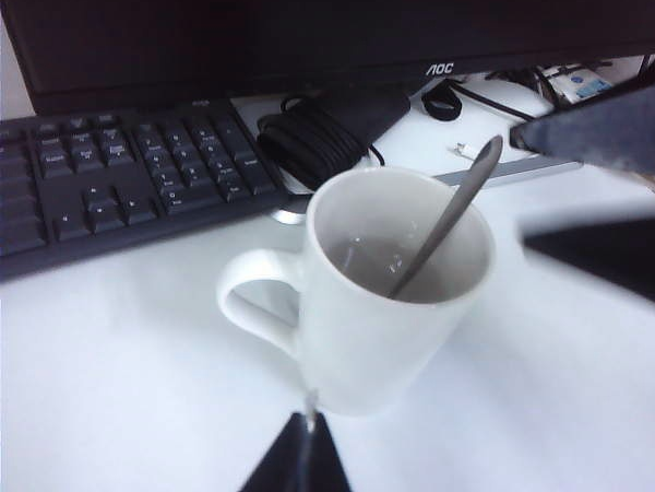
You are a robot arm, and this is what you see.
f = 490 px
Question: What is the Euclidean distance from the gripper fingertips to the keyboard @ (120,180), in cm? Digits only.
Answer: 28.9

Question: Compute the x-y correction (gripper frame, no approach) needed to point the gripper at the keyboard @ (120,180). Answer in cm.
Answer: left: 15.2; down: 5.2

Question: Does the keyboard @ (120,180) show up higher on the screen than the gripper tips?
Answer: yes

